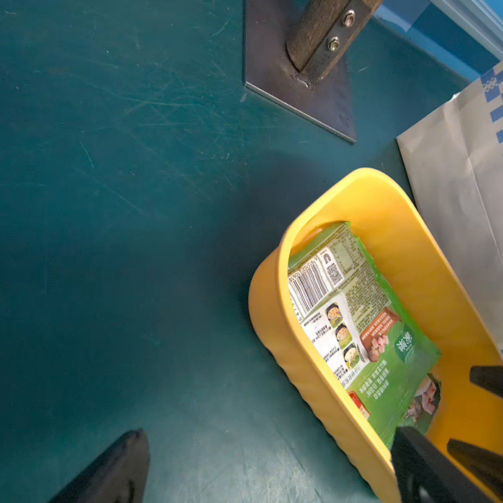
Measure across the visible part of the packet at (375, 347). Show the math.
True size ≈ 18.3 cm
Endpoints: (304, 247), (430, 423)
Size in the image = √((430 − 304)² + (423 − 247)²) = 216 px
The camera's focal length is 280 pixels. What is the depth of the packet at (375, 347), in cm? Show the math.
Distance = focal length × true size ÷ size in the image = 280 × 18.3 ÷ 216 = 23.7 cm
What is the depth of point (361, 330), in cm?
23.1
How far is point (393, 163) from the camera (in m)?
0.341
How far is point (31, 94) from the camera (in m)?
0.161
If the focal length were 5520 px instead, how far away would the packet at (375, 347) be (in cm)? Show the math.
Distance = focal length × true size ÷ size in the image = 5520 × 18.3 ÷ 216 = 467.7 cm
